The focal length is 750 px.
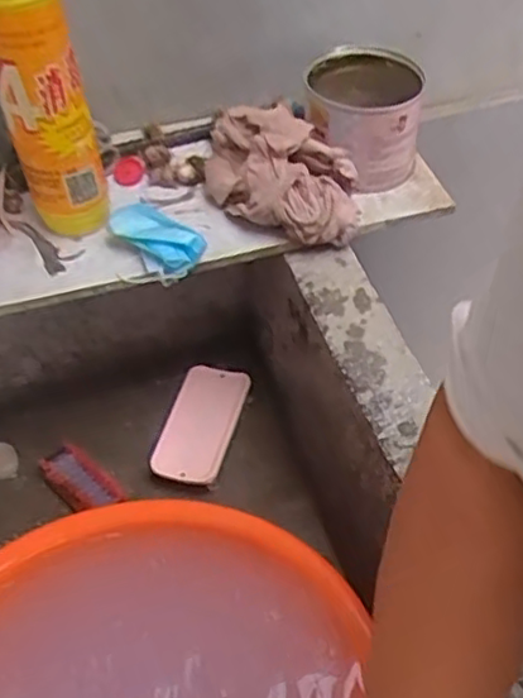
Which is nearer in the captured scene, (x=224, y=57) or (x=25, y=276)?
(x=25, y=276)

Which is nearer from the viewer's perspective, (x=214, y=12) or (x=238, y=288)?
(x=214, y=12)

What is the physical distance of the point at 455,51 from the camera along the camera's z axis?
0.739 metres

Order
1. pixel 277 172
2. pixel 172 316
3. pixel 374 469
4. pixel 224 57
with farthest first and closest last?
pixel 172 316 → pixel 224 57 → pixel 277 172 → pixel 374 469

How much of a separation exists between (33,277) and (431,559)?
1.352ft

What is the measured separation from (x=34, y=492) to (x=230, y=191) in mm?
341

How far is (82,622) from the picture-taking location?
557mm

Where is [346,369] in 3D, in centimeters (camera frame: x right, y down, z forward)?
(6.3, 1.6, 55.5)

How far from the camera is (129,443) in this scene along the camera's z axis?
0.762 m

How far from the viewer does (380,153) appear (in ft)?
2.119

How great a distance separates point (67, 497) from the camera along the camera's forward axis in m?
0.727

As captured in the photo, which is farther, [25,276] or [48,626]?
[25,276]

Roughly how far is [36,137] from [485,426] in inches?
16.18

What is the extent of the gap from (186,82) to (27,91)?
0.609 ft

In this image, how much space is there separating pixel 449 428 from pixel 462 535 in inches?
2.13

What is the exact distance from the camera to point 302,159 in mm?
616

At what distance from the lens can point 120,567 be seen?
577 mm

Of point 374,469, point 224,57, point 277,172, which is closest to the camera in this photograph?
point 374,469

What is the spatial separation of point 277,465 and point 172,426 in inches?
4.25

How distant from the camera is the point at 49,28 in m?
0.529

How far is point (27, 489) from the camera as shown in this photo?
0.742m

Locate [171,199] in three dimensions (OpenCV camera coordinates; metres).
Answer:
(-0.072, -0.121, 0.666)

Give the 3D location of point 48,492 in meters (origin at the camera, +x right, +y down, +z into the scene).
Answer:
(-0.201, 0.140, 0.738)
